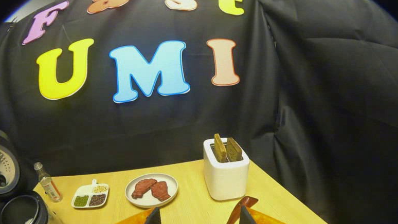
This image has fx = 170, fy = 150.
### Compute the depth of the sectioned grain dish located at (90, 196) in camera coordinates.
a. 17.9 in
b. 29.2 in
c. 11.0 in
a

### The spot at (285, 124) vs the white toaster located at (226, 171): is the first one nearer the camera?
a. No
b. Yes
a

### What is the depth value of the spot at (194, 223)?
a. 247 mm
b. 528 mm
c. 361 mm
c

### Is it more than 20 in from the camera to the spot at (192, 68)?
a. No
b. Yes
b

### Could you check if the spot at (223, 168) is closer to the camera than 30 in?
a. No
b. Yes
b

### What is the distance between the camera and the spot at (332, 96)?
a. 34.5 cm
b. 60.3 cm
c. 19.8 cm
b

